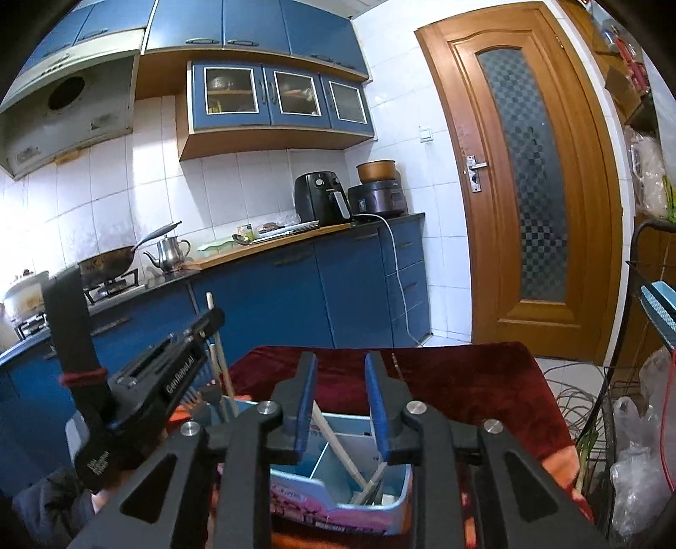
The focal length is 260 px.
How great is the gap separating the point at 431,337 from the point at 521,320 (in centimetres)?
63.7

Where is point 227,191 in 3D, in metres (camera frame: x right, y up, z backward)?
(-0.563, 0.519, -1.157)

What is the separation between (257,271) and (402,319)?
86.1cm

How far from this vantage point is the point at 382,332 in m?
1.26

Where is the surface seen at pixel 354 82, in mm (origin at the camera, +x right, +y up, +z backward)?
(99, 1319, -1228)

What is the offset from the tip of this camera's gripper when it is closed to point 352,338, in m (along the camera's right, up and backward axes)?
(0.059, -0.161, -0.996)

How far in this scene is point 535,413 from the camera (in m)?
0.22

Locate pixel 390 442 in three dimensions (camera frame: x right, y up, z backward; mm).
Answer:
(16, -46, -69)

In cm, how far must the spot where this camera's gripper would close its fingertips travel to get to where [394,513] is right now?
13.3

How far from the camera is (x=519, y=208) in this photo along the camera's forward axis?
93.1 cm

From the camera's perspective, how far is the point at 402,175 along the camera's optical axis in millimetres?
1391

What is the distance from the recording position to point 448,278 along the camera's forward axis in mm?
1413

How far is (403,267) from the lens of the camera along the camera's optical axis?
1333 mm

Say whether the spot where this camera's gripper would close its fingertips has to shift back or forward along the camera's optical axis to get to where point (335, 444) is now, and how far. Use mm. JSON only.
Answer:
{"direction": "forward", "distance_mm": 51}

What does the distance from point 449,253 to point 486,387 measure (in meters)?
1.19

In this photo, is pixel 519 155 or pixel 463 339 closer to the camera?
pixel 519 155

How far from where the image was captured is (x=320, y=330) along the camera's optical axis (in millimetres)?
1000

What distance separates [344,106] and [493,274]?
122.4 centimetres

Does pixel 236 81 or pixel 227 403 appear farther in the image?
pixel 236 81

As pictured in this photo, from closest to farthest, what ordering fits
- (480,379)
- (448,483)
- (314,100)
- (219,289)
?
(448,483) → (480,379) → (219,289) → (314,100)

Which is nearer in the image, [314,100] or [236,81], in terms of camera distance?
[236,81]

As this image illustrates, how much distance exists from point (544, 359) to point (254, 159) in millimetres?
1902

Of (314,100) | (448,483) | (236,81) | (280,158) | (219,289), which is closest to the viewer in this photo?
(448,483)

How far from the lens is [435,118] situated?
3.588ft

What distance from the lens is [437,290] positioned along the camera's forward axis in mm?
1496

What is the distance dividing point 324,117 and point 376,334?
45.30 inches

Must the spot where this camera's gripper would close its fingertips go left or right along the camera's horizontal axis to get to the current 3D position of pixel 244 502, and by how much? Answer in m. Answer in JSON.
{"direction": "left", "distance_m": 0.023}
